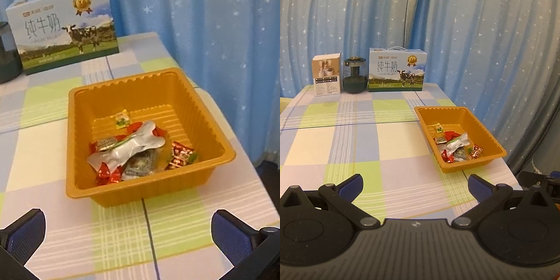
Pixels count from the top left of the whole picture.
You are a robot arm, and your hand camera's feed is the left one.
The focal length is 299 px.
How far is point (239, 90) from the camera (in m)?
1.026
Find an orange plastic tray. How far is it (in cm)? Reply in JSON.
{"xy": [212, 125], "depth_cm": 40.6}
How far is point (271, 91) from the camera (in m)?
1.091
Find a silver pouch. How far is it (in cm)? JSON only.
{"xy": [130, 149], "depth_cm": 42.9}
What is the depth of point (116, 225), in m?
0.382
